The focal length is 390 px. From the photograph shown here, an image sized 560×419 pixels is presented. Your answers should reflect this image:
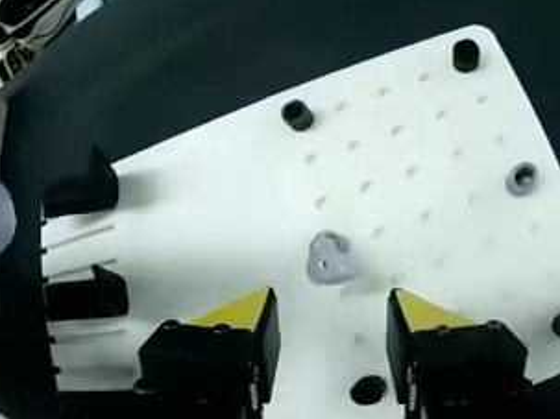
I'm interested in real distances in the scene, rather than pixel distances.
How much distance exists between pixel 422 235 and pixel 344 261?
0.129ft

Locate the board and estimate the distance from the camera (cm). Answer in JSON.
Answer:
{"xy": [418, 146], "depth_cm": 15.4}

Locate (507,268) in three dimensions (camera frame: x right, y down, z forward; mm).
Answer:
(85, 26, 131)

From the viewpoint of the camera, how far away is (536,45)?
0.14m

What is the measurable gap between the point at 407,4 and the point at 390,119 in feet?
0.24

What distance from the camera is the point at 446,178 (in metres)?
0.15

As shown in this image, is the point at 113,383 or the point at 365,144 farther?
the point at 113,383

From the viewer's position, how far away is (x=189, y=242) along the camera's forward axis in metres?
0.19

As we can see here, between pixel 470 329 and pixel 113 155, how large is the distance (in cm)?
22.4

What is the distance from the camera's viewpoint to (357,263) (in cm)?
15.5

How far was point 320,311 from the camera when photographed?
157mm

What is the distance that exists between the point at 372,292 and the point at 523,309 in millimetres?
61

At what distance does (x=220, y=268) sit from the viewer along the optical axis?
0.585 feet

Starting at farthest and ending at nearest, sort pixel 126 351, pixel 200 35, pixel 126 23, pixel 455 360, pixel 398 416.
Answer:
1. pixel 126 23
2. pixel 200 35
3. pixel 126 351
4. pixel 398 416
5. pixel 455 360

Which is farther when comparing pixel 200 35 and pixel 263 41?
pixel 200 35

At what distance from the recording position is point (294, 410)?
0.499ft

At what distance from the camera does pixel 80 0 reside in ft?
1.69

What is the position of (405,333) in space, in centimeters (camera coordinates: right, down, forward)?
(3.1, 3.2, 9.2)

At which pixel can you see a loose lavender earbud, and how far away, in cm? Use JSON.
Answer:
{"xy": [329, 257], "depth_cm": 12.8}
